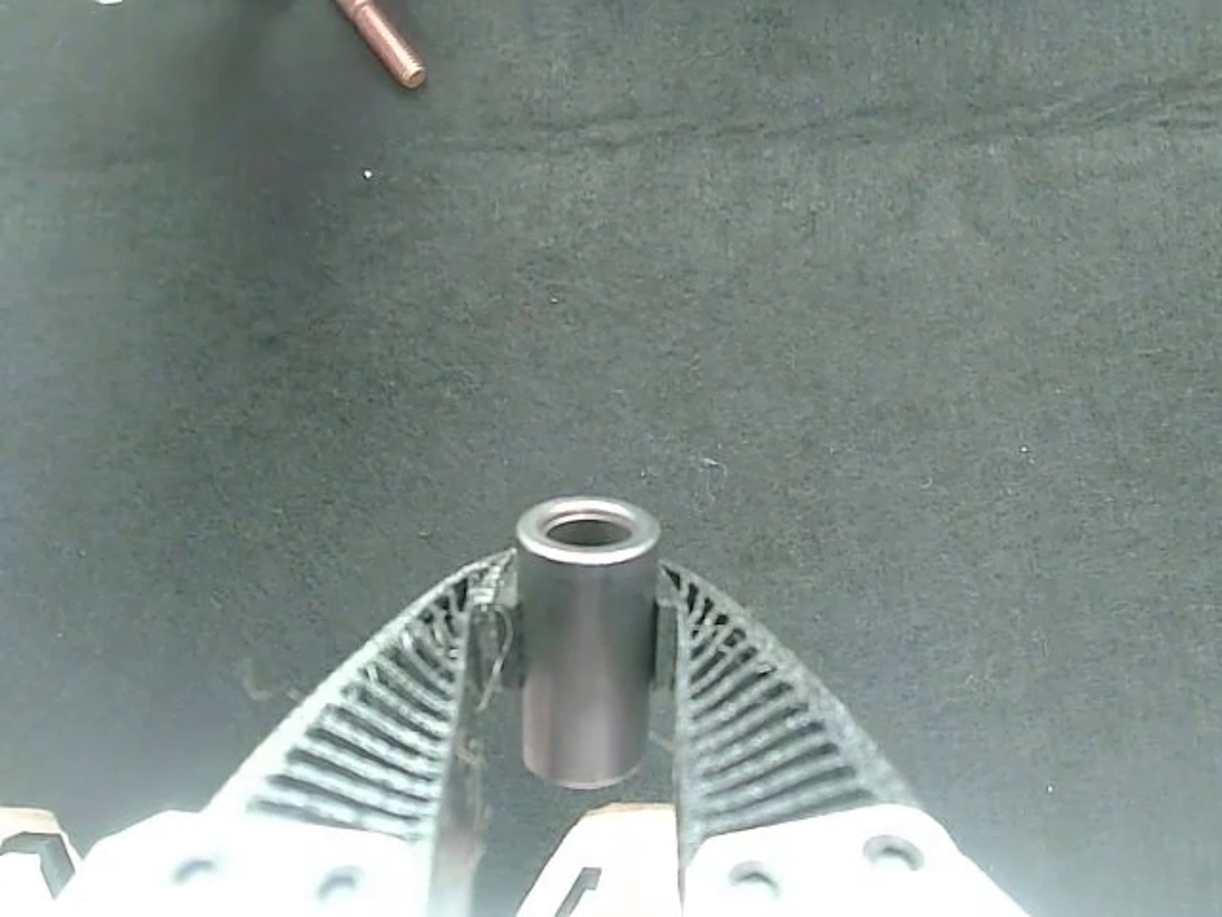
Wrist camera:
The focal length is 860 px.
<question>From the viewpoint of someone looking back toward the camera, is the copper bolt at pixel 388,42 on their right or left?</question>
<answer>right</answer>
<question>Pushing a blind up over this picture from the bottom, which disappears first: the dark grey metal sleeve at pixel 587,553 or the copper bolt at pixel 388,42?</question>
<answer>the dark grey metal sleeve</answer>
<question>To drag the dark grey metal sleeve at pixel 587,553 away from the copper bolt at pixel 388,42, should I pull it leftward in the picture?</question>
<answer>no</answer>
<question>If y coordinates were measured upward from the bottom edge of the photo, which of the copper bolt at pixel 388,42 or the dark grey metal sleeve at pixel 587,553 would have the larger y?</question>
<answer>the copper bolt</answer>
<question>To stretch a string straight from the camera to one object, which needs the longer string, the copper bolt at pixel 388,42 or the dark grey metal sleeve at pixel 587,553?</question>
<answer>the copper bolt</answer>
